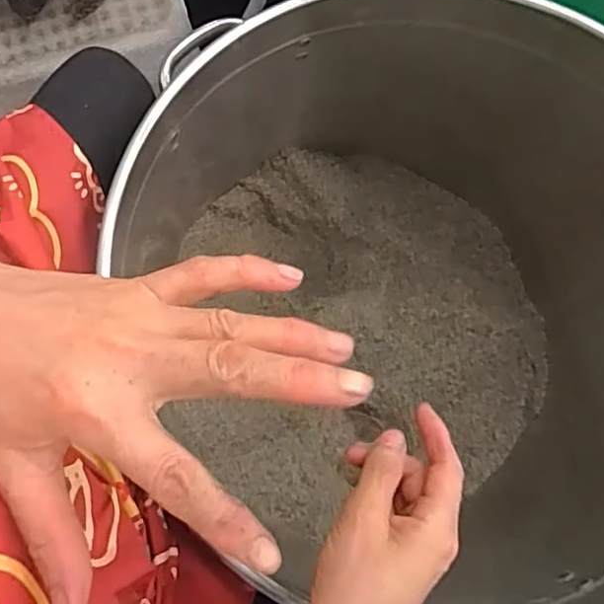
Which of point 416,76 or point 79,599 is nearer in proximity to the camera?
point 79,599

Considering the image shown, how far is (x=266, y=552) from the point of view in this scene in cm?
21.0

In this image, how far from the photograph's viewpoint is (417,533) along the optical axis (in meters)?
0.344

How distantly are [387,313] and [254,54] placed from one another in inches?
15.63

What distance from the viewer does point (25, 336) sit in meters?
0.211

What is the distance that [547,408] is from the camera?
0.837m

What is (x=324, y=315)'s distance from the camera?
83.5 cm

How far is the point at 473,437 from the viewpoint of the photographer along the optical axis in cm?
84.0

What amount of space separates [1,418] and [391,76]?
57.2 cm

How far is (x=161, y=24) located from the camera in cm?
63.8

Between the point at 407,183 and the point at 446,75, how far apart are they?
0.233 m

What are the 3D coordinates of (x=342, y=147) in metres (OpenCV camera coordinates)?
(0.045, -0.211, 0.839)

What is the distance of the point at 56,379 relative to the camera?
20.3 centimetres

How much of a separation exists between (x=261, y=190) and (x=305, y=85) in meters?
0.178

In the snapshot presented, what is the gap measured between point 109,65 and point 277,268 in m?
0.359

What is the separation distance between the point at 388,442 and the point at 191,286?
183 millimetres

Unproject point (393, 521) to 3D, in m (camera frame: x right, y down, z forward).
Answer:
(0.042, 0.112, 0.353)

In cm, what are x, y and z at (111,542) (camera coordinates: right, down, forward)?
(-10.7, 12.7, 34.0)

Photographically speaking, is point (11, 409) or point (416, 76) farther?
point (416, 76)

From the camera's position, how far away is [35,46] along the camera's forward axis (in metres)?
0.618
